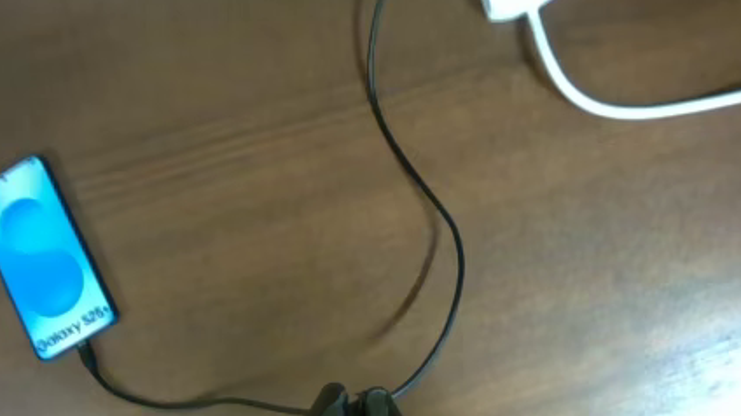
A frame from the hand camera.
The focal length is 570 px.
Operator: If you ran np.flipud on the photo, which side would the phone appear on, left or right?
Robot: left
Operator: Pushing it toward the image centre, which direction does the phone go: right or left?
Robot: right
